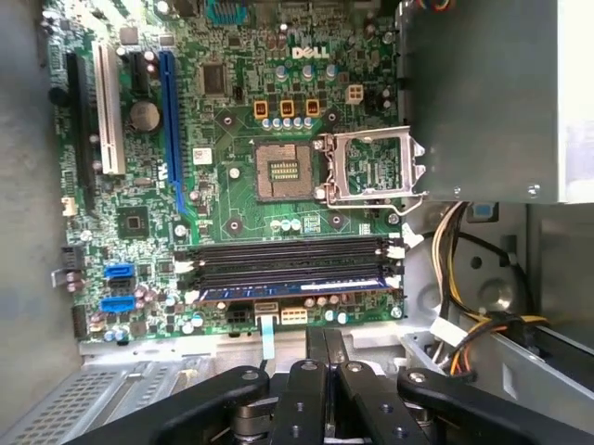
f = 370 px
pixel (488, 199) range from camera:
18.0 cm
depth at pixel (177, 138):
25.2 cm
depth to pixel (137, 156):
26.0 cm
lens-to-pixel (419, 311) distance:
29.5 cm
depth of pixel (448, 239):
28.0 cm
